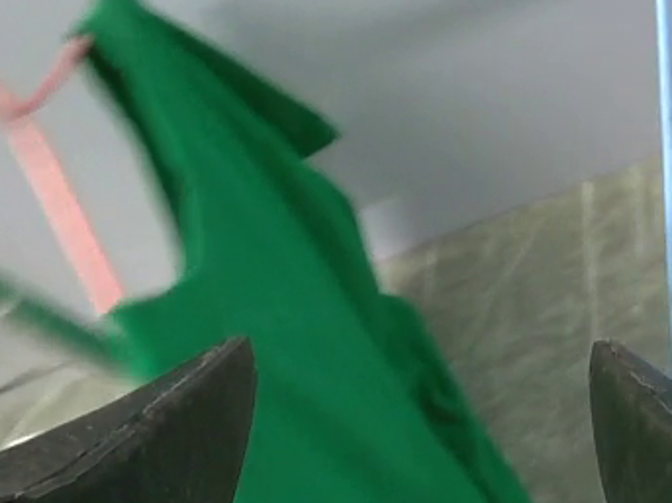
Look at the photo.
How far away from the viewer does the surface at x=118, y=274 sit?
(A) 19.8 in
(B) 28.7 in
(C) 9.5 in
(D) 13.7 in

B

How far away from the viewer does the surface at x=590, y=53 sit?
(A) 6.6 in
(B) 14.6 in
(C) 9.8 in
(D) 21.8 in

D

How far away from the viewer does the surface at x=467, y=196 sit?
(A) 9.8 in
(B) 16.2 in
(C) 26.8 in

C

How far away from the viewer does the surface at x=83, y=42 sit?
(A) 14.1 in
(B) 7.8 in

A

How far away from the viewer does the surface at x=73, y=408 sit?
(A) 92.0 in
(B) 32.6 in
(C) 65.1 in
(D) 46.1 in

B

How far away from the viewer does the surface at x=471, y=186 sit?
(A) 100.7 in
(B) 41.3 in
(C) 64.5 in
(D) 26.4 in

D

